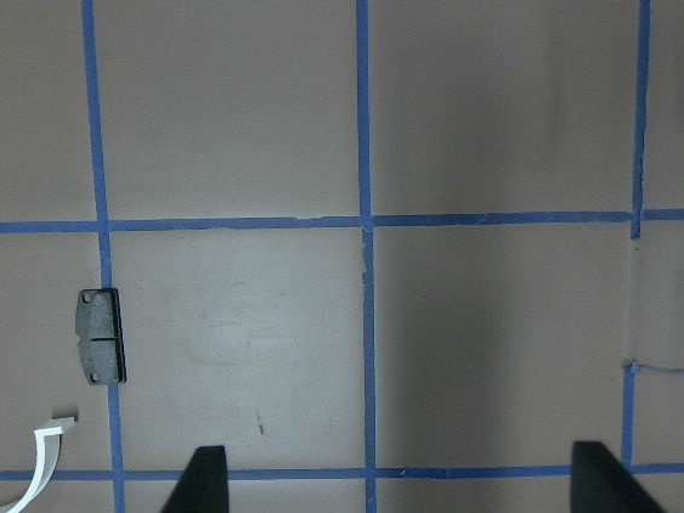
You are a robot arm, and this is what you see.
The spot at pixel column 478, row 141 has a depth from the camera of 49.7 cm.
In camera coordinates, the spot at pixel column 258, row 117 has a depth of 50.0 cm.
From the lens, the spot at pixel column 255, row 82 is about 49.6 cm away.
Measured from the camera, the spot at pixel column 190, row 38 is 49.3 cm away.
